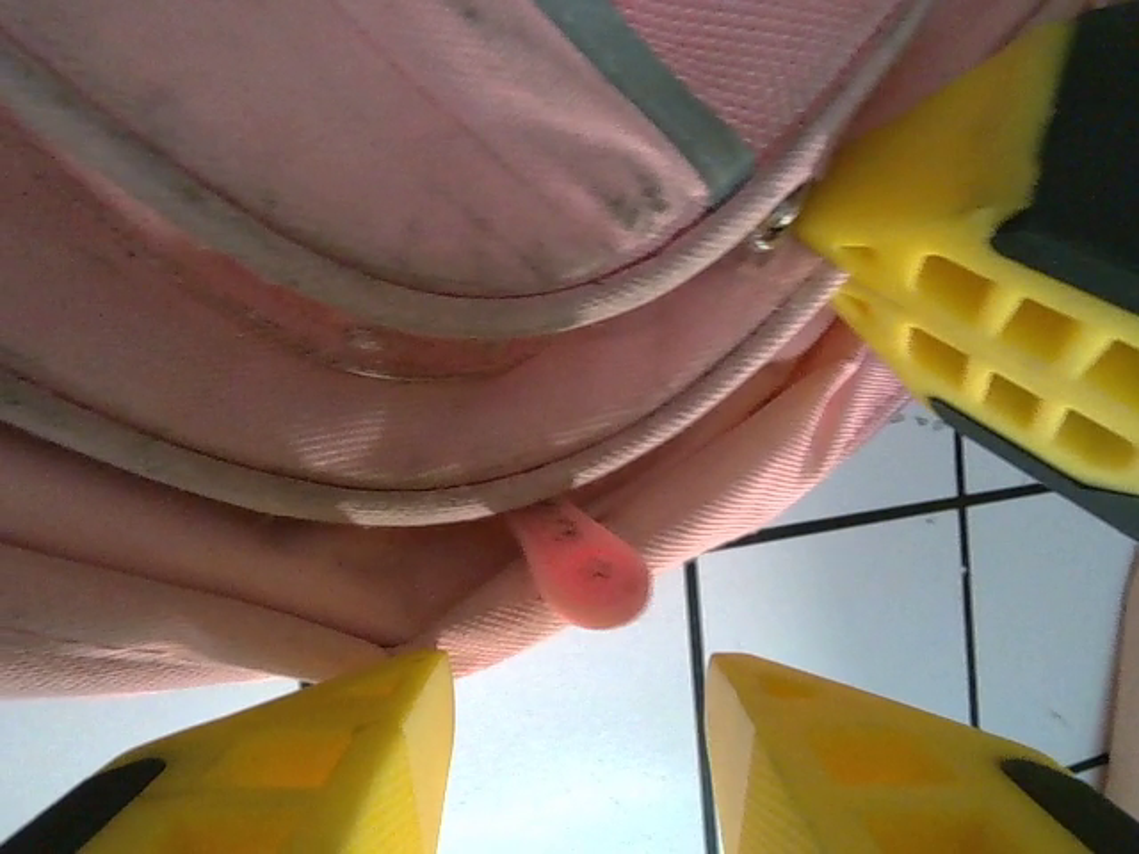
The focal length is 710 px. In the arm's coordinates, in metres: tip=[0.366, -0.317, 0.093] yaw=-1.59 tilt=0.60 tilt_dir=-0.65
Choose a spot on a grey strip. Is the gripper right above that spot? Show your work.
Grey strip: pixel (646, 89)
Where the gripper would land: (514, 635)
Gap right in the picture ≈ 0.009 m
Gap up in the picture ≈ 0.081 m
Picture right, in the arm's axes = (cos(yaw), sin(yaw)) = (cos(-1.59), sin(-1.59)) = (-0.019, -1.000)
Picture up, in the arm's axes = (-sin(yaw), cos(yaw)) = (1.000, -0.019)
Move = gap right × picture right + gap up × picture up = 0.009 × (-0.019, -1.000) + 0.081 × (1.000, -0.019) = (0.081, -0.011) m
Target = tip + move = (0.366, -0.317) + (0.081, -0.011) = (0.447, -0.328) m
Length of the move = √(0.081² + (-0.011)²) = 0.082 m
Lined up (within 0.02 m)? 0.082 ≥ 0.02, so no
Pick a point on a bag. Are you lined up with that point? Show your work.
Bag: pixel (397, 298)
Where the gripper would land: (514, 635)
Gap right in the picture ≈ -0.022 m
Gap up in the picture ≈ 0.052 m
Picture right, in the arm's axes = (cos(yaw), sin(yaw)) = (cos(-1.59), sin(-1.59)) = (-0.019, -1.000)
Picture up, in the arm's axes = (-sin(yaw), cos(yaw)) = (1.000, -0.019)
Move = gap right × picture right + gap up × picture up = -0.022 × (-0.019, -1.000) + 0.052 × (1.000, -0.019) = (0.052, 0.021) m
Target = tip + move = (0.366, -0.317) + (0.052, 0.021) = (0.418, -0.296) m
Length of the move = √(0.052² + 0.021²) = 0.056 m
Lined up (within 0.02 m)? 0.056 ≥ 0.02, so no
